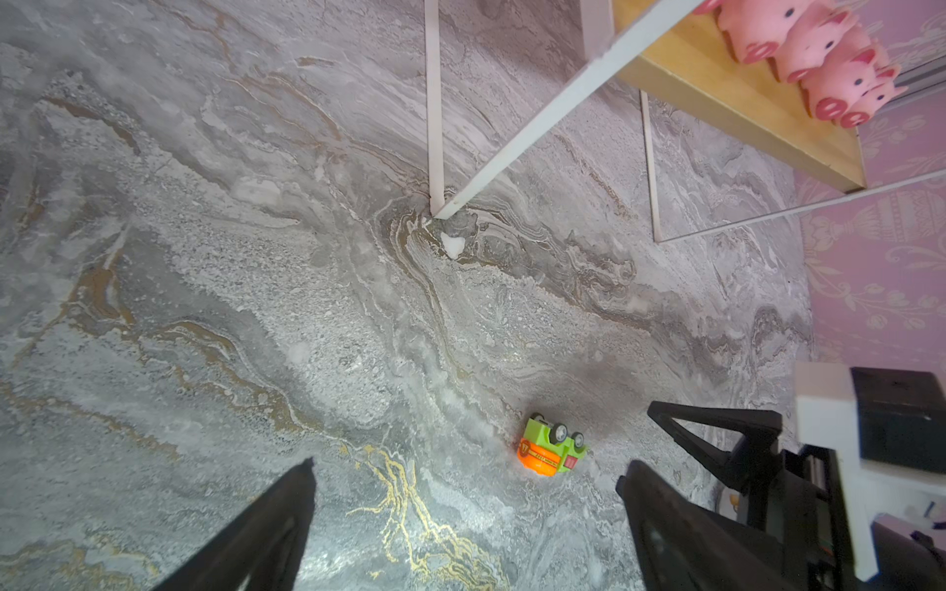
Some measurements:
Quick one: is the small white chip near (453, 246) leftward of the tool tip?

yes

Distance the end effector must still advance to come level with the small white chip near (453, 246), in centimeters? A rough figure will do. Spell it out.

eighteen centimetres

